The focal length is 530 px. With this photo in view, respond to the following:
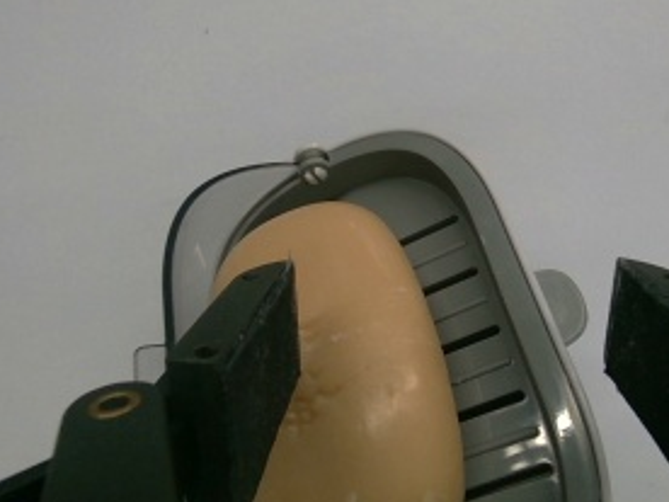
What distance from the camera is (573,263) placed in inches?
7.18

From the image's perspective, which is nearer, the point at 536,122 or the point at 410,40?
the point at 536,122

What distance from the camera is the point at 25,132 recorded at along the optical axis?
229 millimetres

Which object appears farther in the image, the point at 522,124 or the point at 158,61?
the point at 158,61

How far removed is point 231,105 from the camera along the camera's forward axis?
0.758 ft

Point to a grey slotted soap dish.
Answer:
(515, 340)

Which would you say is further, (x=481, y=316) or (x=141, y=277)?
(x=141, y=277)

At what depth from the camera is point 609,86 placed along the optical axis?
0.742 ft

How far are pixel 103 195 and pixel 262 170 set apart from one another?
8.9 centimetres

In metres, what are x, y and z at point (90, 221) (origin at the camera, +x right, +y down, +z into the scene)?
(-0.088, -0.010, 0.204)

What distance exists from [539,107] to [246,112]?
0.412ft

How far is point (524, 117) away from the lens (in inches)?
8.64

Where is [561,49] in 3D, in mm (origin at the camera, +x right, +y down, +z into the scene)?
(107, -95, 240)

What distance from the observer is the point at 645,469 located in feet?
0.48

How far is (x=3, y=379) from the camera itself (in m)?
0.17

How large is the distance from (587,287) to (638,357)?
10.7cm

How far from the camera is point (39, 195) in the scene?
212 mm

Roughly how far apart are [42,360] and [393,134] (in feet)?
0.43
